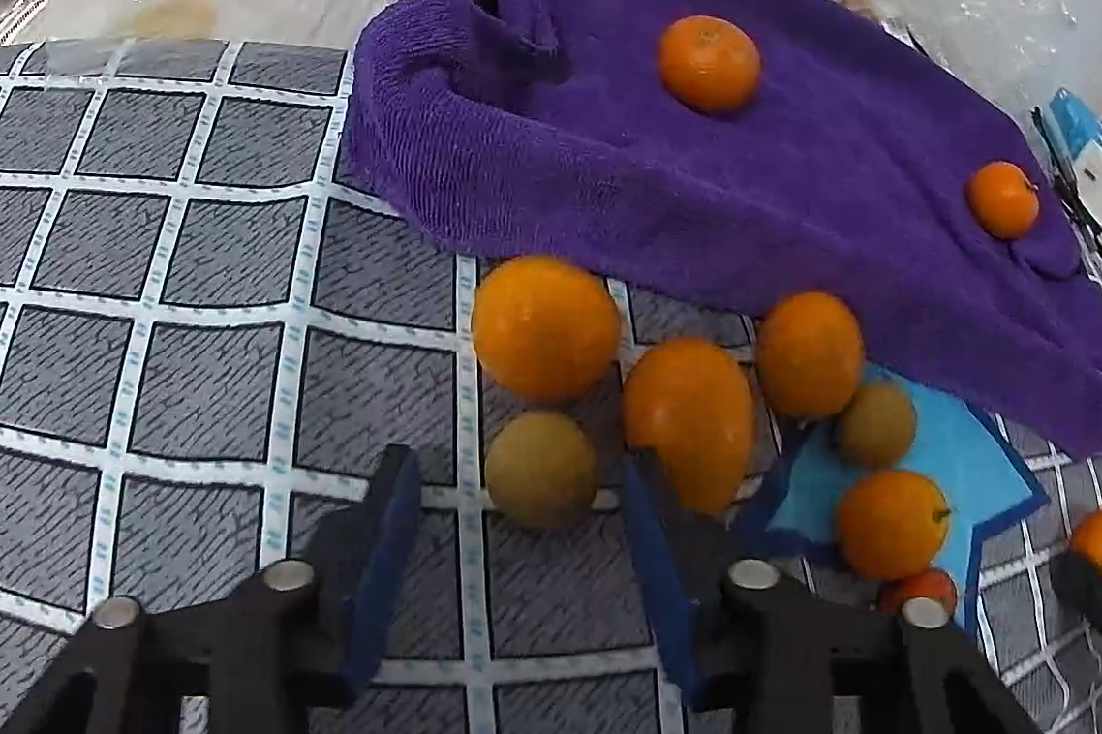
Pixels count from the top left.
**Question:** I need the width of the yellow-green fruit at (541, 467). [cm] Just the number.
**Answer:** 2.4

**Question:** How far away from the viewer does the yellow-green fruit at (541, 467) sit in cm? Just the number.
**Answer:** 11.6

